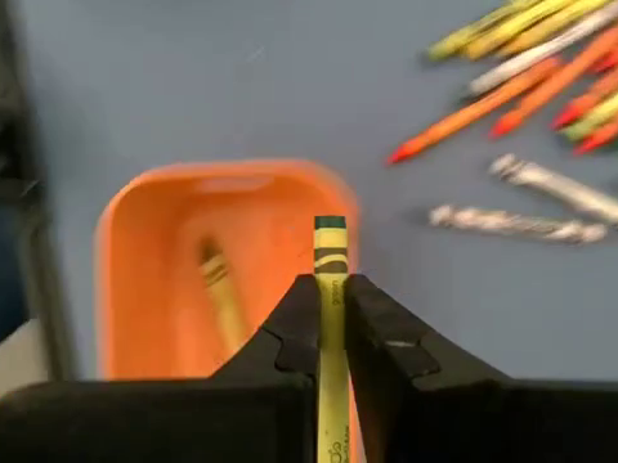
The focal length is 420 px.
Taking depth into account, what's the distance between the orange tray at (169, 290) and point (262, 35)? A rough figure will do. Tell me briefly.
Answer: Looks like 0.14 m.
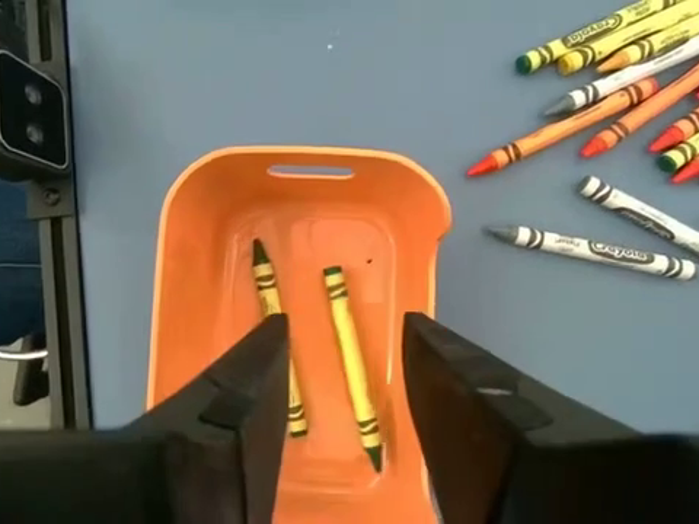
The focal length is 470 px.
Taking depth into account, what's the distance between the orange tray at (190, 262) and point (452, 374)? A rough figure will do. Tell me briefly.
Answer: Looks like 0.13 m.
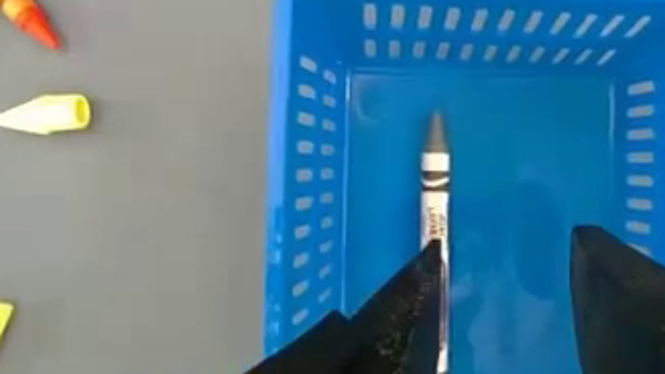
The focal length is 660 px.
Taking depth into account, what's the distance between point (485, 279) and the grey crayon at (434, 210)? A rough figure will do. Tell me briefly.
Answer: Looks like 0.03 m.
